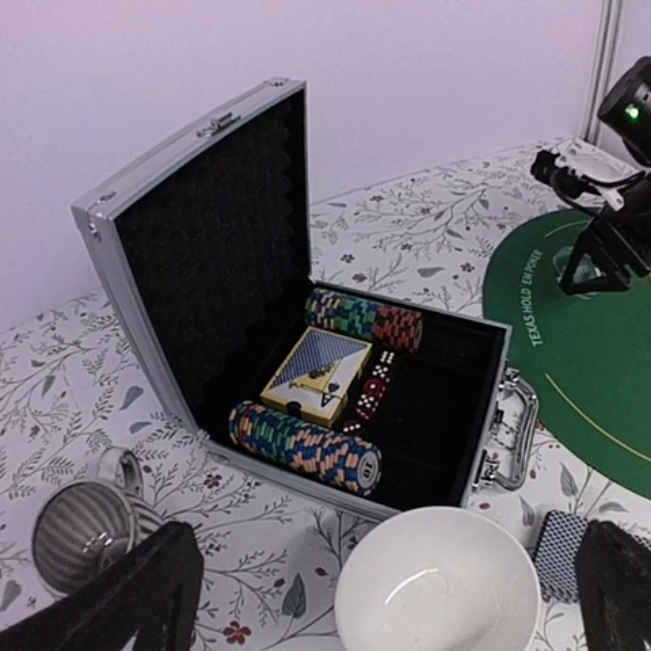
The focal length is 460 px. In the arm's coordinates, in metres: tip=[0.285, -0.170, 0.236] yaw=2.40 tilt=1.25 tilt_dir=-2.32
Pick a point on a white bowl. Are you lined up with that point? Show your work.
White bowl: at (438, 579)
Going straight down, the gripper lands at: (386, 648)
Error right in the image: about 0.034 m
Error up in the image: about 0.045 m
Image right, in the arm's axes = (cos(yaw), sin(yaw)) = (cos(2.40), sin(2.40)) = (-0.737, 0.675)
Image up, in the arm's axes = (-sin(yaw), cos(yaw)) = (-0.675, -0.737)
Move = error right * image right + error up * image up = 0.034 * (-0.737, 0.675) + 0.045 * (-0.675, -0.737) = (-0.055, -0.010) m
Goal = tip + move = (0.285, -0.170) + (-0.055, -0.010) = (0.230, -0.180) m
Distance to move = sqrt((-0.055)^2 + (-0.010)^2) = 0.056 m
Lined up (within 0.02 m)? 0.056 >= 0.02, so no
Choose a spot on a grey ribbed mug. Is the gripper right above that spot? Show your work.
Grey ribbed mug: at (98, 516)
Going straight down, the gripper lands at: (386, 648)
Error right in the image: about -0.208 m
Error up in the image: about 0.063 m
Image right, in the arm's axes = (cos(yaw), sin(yaw)) = (cos(2.40), sin(2.40)) = (-0.737, 0.675)
Image up, in the arm's axes = (-sin(yaw), cos(yaw)) = (-0.675, -0.737)
Move = error right * image right + error up * image up = -0.208 * (-0.737, 0.675) + 0.063 * (-0.675, -0.737) = (0.111, -0.187) m
Goal = tip + move = (0.285, -0.170) + (0.111, -0.187) = (0.396, -0.357) m
Distance to move = sqrt(0.111^2 + (-0.187)^2) = 0.217 m
Lined up (within 0.02 m)? 0.217 >= 0.02, so no
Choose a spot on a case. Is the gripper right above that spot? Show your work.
Case: at (194, 233)
Going straight down, the gripper lands at: (386, 648)
Error right in the image: about -0.119 m
Error up in the image: about 0.197 m
Image right, in the arm's axes = (cos(yaw), sin(yaw)) = (cos(2.40), sin(2.40)) = (-0.737, 0.675)
Image up, in the arm's axes = (-sin(yaw), cos(yaw)) = (-0.675, -0.737)
Move = error right * image right + error up * image up = -0.119 * (-0.737, 0.675) + 0.197 * (-0.675, -0.737) = (-0.045, -0.226) m
Goal = tip + move = (0.285, -0.170) + (-0.045, -0.226) = (0.240, -0.396) m
Distance to move = sqrt((-0.045)^2 + (-0.226)^2) = 0.230 m
Lined up (within 0.02 m)? 0.230 >= 0.02, so no
